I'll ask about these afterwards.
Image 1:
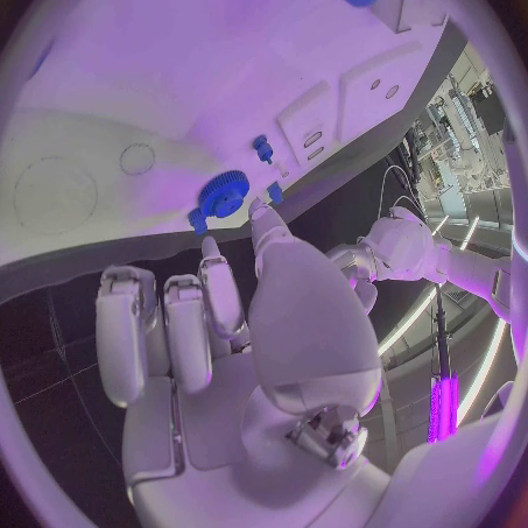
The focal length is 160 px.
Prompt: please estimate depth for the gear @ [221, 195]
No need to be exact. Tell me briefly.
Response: Maybe 6 inches.

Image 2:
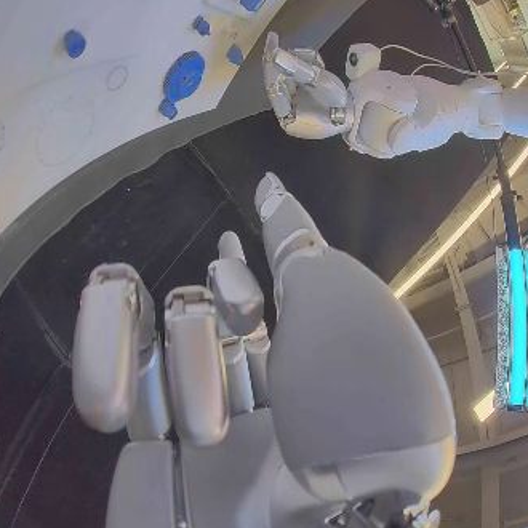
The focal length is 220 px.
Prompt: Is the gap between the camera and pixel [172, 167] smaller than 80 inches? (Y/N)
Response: Y

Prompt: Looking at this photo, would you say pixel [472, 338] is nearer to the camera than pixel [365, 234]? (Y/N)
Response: N

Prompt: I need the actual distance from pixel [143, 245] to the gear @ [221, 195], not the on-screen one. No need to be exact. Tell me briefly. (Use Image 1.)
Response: 5 inches or so.

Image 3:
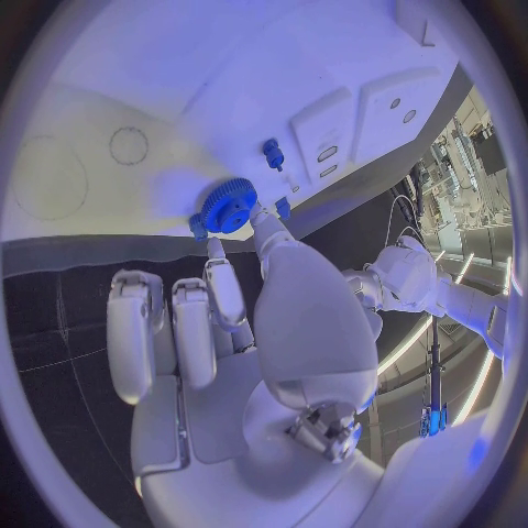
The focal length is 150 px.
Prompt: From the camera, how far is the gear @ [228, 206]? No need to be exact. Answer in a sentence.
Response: I'd say 5 inches.

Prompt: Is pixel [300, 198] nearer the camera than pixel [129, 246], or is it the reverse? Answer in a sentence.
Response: Pixel [129, 246] sits closer.

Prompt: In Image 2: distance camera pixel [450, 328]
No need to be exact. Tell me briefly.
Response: Close to 81 inches.

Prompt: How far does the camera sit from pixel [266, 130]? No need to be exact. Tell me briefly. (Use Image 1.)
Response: 5 inches.

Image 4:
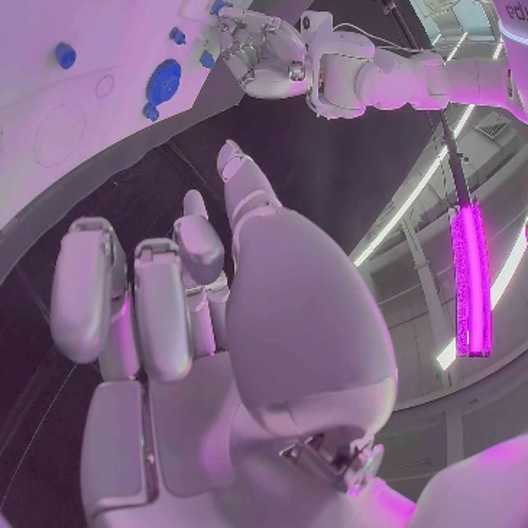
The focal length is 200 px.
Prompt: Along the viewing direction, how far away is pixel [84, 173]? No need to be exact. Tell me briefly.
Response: Somewhere near 7 inches.

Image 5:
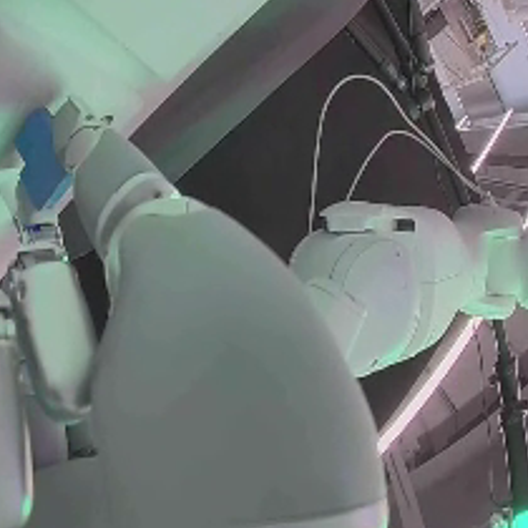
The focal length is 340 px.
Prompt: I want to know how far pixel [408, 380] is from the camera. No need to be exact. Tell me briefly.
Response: Depth: 54 inches.

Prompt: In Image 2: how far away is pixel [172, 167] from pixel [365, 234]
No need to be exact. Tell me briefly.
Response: Approximately 42 inches.

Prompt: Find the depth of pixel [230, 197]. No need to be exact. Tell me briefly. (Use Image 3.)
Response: Approximately 5 inches.

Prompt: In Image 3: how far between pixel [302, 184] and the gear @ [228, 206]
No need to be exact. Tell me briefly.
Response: Somewhere around 5 inches.

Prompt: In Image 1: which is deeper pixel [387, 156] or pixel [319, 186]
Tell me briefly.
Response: Probably pixel [387, 156].

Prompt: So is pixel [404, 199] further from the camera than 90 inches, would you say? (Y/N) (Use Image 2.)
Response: N

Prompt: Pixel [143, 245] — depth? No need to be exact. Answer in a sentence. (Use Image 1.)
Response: The depth is 7 inches.

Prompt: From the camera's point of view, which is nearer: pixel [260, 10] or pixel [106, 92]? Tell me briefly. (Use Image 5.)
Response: pixel [106, 92]

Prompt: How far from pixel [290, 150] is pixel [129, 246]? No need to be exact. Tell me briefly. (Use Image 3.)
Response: Estimated: 8 inches.

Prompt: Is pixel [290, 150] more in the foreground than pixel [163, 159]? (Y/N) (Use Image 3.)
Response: N

